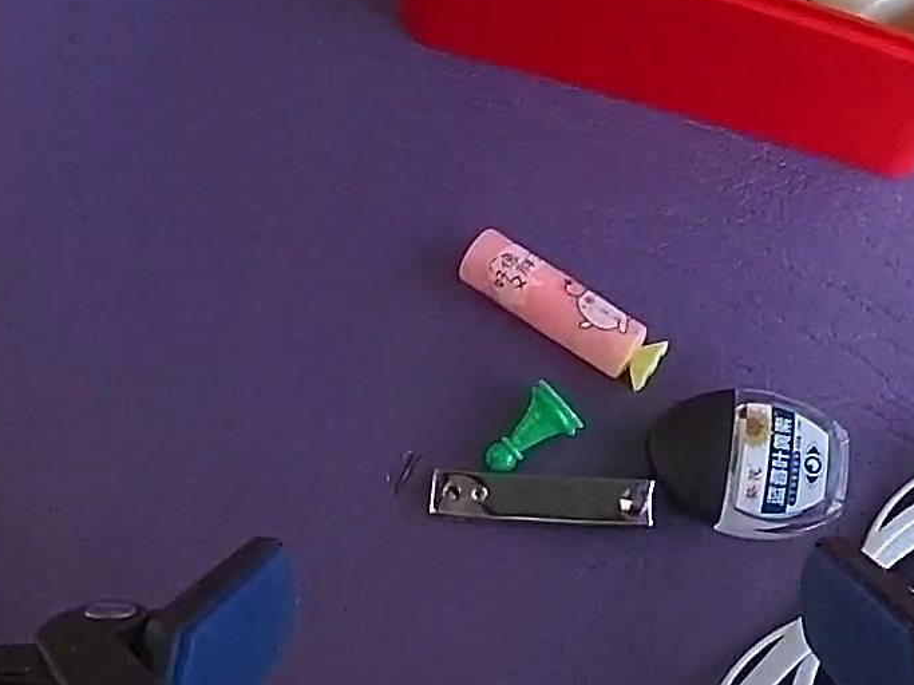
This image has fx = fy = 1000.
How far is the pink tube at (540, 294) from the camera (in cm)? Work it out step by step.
Real size ≈ 6.0 cm
Opposite edges: (469, 249), (655, 368)
Size in pixels = √((655 - 469)² + (368 - 249)²) = 221 px
Distance = focal length · real size / size in pixels = 1000 · 6.0 / 221 = 27.1 cm
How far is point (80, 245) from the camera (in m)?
0.28
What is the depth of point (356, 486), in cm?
25.9
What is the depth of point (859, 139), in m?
0.30
